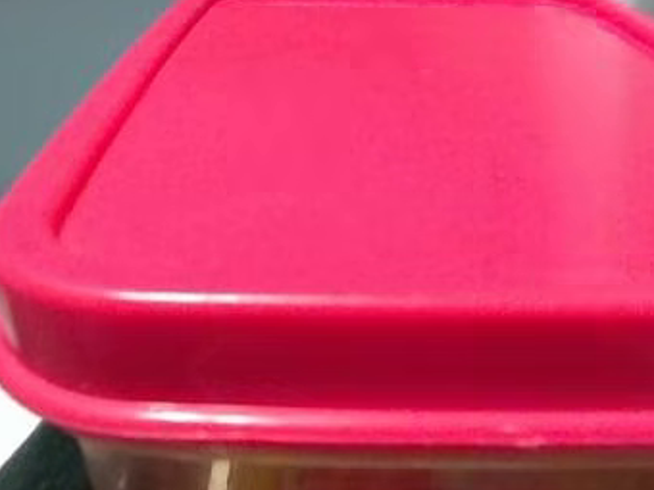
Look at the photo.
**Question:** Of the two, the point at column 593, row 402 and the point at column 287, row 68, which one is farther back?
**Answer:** Looks like the point at column 287, row 68.

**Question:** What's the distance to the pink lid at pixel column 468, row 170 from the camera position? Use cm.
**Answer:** It's roughly 6.3 centimetres from the lens.

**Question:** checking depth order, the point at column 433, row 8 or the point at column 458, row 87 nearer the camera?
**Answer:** The point at column 458, row 87, it seems.

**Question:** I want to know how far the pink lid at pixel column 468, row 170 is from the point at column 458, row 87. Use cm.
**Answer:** 1.7 centimetres or so.

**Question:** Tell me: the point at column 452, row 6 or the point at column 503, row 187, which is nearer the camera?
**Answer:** The point at column 503, row 187, by the look of it.

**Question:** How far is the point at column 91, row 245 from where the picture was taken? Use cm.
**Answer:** The point at column 91, row 245 sits about 5.6 centimetres away.

